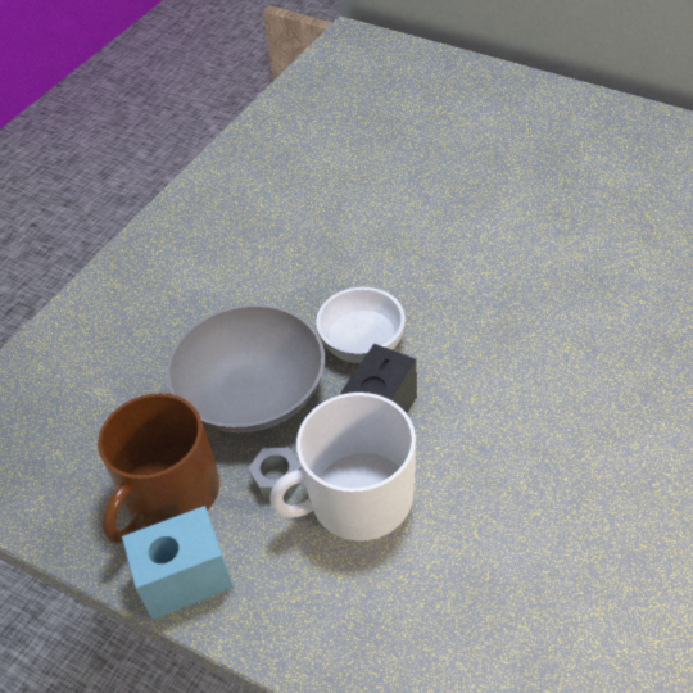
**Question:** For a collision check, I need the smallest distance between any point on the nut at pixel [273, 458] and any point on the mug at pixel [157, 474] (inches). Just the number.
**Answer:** 1.1

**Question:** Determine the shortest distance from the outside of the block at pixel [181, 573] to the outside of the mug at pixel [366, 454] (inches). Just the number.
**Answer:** 1.9

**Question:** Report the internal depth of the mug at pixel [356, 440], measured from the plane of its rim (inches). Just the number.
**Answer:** 3.2

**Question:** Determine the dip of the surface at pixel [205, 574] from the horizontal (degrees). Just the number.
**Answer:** 90

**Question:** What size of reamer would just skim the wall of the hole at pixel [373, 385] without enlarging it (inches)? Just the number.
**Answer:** 0.8

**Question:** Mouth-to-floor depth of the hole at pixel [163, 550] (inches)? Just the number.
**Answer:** 1.3

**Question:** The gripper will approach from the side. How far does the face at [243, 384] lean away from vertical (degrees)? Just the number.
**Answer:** 90

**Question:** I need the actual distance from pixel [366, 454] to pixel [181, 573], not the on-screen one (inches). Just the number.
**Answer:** 7.6

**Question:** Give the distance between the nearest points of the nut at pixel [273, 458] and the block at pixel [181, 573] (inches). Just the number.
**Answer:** 2.0

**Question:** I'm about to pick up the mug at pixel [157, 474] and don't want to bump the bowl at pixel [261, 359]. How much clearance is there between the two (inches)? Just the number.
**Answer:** 0.3

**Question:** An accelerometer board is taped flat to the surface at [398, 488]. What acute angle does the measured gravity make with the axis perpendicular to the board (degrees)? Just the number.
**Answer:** 89

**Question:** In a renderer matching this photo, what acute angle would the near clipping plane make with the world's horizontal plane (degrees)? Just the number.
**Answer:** 40

